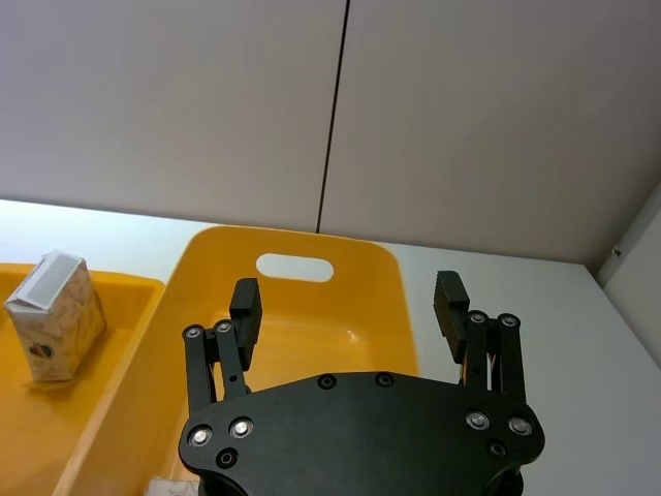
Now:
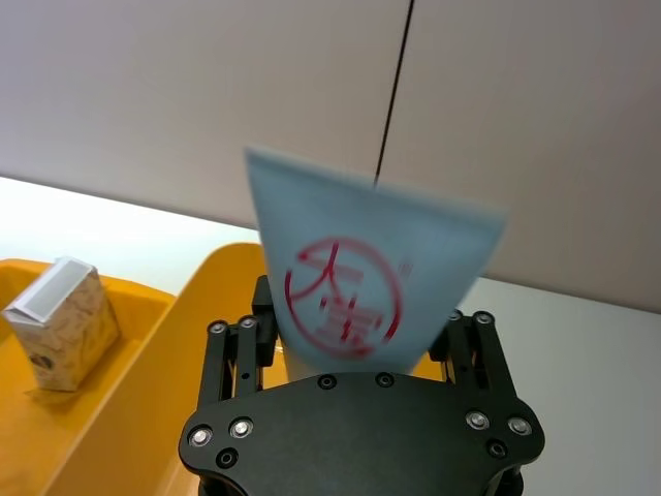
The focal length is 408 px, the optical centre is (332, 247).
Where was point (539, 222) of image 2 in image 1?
[470, 194]
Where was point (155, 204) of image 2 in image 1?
[114, 206]
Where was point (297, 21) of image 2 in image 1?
[251, 26]
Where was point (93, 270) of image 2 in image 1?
[82, 261]
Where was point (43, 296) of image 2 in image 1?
[42, 286]
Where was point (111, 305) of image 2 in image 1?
[97, 296]
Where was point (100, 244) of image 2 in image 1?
[66, 247]
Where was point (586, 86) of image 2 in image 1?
[496, 77]
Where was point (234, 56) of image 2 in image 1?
[192, 59]
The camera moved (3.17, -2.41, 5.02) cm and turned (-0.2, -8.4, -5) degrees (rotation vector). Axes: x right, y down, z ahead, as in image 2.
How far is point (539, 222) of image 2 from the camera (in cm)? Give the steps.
Match in image 1: (470, 194)
Lens distortion: small
With the camera's turn undone = (470, 194) rotated by (0.2, 8.4, 5) degrees = (545, 205)
Disparity in y = 205 − 222 = -17 px
Pixels from centre = 205 − 247 = -42 px
Depth = (focal length × move down − pixels from centre × move ahead) / disparity = (408 × (-2.41) − (-42) × 5.02) / (-17) = (-983.28 − (-210.84)) / (-17) = -772.44 / (-17) = 45.4 cm
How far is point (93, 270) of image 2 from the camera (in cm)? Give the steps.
Match in image 1: (82, 261)
Lens distortion: small
With the camera's turn undone = (82, 261) rotated by (0.2, 8.4, 5) degrees = (158, 241)
Disparity in x = 158 − 93 = 65 px
Pixels from centre = 158 − 332 = -174 px
Depth = (focal length × move right − pixels from centre × move ahead) / disparity = (408 × 3.17 − (-174) × 5.02) / 65 = (1293.36 − (-873.48)) / 65 = 2166.84 / 65 = 33.3 cm
